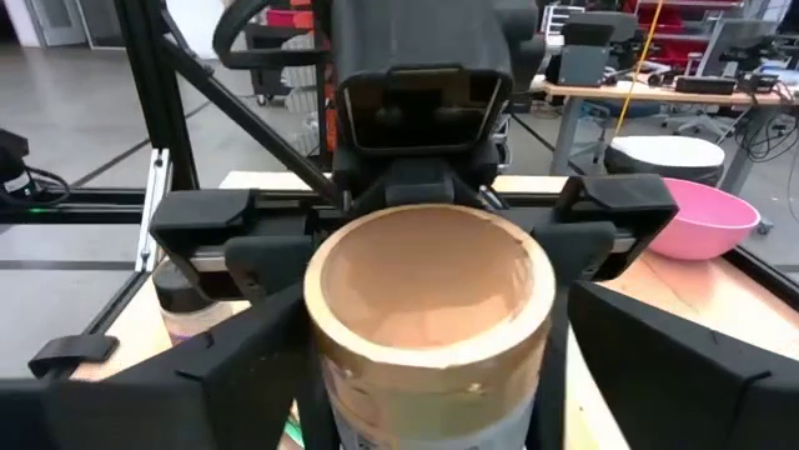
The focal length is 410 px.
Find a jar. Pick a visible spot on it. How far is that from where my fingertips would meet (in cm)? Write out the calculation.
Where the fingertips would meet: at (440, 295), depth: about 10.9 cm
Jar: at (430, 300), depth: about 11.7 cm
Ahead = object depth - fingertip depth = 11.7 - 10.9 = 0.8 cm
Right of the fingertips: about -0.2 cm
Down from the fingertips: about 0.3 cm
Straight-line distance = sqrt(ahead^2 + right^2 + down^2) = sqrt(0.8^2 + (-0.2)^2 + 0.3^2) = 0.9 cm
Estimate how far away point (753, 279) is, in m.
0.495
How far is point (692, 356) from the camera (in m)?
0.066
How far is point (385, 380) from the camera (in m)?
0.077
